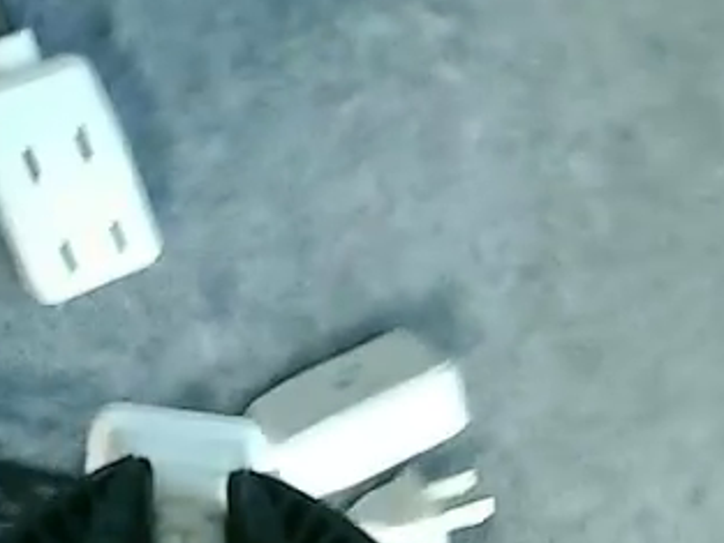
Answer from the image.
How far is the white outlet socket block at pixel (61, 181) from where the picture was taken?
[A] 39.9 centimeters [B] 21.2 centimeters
[B] 21.2 centimeters
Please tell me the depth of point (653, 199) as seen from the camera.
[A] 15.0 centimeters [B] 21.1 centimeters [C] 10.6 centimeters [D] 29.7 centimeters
[D] 29.7 centimeters
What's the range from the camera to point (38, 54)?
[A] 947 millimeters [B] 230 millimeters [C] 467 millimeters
[B] 230 millimeters
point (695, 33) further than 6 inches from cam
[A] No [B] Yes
[B] Yes
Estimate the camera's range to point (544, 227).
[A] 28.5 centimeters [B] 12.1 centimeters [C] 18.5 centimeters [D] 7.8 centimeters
[A] 28.5 centimeters
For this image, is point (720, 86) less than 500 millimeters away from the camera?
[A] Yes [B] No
[A] Yes
